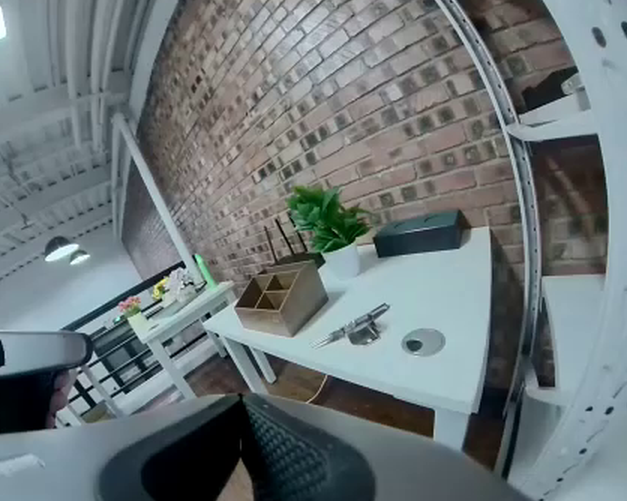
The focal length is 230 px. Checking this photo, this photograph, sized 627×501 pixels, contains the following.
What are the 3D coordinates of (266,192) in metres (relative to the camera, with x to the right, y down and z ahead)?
(-0.224, -0.290, 1.108)

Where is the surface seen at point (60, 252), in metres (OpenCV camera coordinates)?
(-3.158, -0.123, 1.771)

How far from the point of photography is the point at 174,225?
66.07 inches

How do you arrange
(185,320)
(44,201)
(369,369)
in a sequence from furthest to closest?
(44,201)
(185,320)
(369,369)

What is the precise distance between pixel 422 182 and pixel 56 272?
17.730ft

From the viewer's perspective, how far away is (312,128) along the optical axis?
0.836 metres

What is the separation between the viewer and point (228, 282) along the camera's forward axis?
47.02 inches

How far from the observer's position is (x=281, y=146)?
37.26 inches

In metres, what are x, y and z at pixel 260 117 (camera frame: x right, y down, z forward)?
(-0.204, -0.591, 0.933)

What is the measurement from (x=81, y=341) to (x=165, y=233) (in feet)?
8.761

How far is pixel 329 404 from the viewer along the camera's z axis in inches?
39.87

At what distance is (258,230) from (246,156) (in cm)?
40.3

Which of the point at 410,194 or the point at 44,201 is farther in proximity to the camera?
the point at 44,201

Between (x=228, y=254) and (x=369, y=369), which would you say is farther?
(x=228, y=254)

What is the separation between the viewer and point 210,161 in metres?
1.243

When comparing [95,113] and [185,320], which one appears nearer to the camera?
[185,320]

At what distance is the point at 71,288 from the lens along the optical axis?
2.687 metres

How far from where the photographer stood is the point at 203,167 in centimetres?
131.6

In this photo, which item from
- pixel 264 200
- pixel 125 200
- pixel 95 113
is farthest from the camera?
pixel 125 200

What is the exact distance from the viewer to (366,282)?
0.602 meters

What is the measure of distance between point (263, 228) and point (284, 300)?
2.713ft

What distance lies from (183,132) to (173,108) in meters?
0.188

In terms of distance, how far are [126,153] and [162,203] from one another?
113.3 cm
